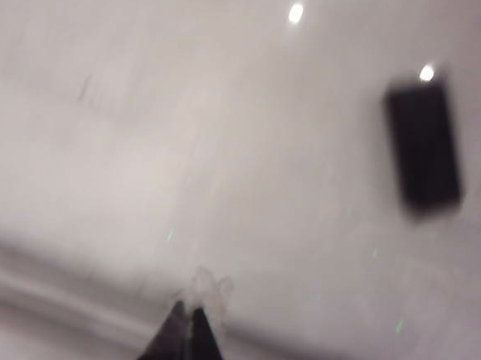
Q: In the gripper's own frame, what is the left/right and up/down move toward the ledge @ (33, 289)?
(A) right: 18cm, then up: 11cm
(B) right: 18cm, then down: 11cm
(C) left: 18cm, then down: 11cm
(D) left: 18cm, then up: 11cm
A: (C) left: 18cm, then down: 11cm
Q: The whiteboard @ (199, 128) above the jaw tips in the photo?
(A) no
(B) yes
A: (B) yes
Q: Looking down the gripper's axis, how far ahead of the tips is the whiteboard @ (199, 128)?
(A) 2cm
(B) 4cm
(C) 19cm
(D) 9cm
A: (C) 19cm
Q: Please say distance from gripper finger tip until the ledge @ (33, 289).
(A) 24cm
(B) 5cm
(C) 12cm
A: (A) 24cm
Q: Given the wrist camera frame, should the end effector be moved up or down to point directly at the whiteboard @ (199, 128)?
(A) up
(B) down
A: (A) up
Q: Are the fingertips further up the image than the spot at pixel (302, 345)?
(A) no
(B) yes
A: (B) yes
